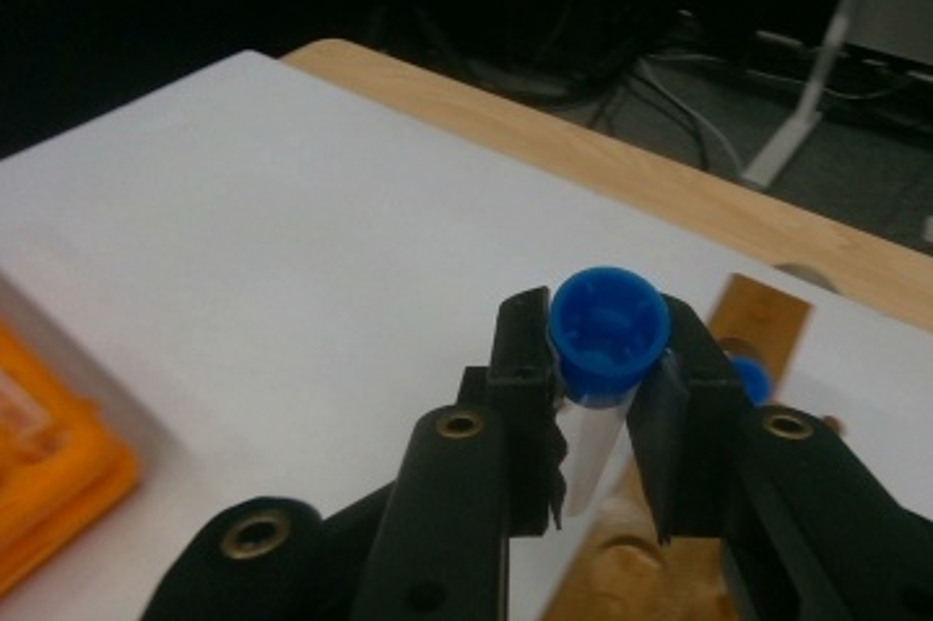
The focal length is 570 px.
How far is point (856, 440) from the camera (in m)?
0.28
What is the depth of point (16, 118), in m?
0.73
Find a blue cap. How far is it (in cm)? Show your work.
Position in the image: (609, 313)
Opposite edges: (609, 268), (609, 404)
Apparent size = 404 − 268 = 136 px
True size ≈ 2.1 cm
Depth = focal length × true size ÷ apparent size = 570 × 2.1 ÷ 136 = 8.8 cm
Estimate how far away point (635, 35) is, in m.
1.78
